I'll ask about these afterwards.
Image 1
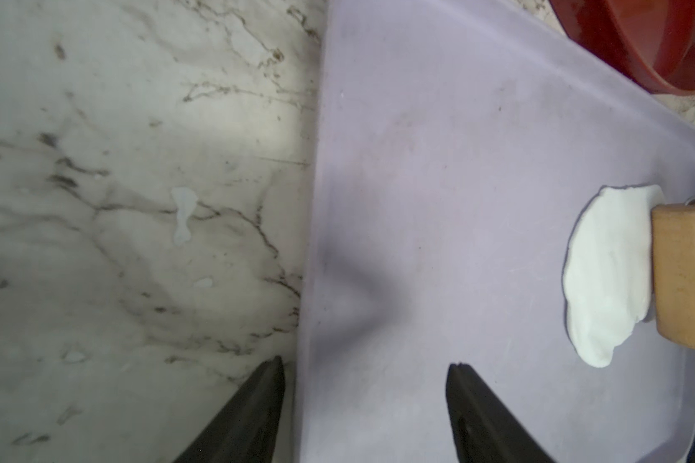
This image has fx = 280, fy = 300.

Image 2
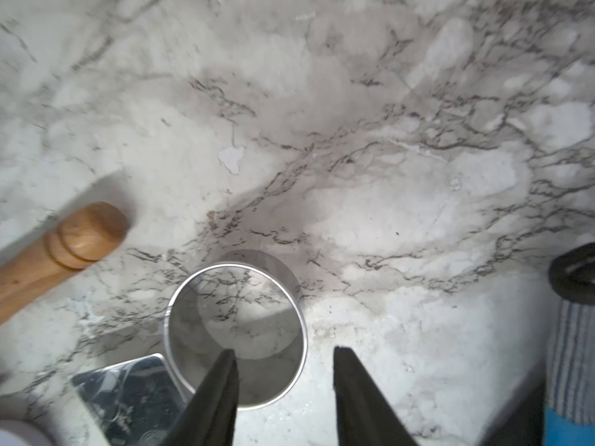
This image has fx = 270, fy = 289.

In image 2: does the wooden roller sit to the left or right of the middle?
Left
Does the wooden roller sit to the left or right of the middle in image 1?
Right
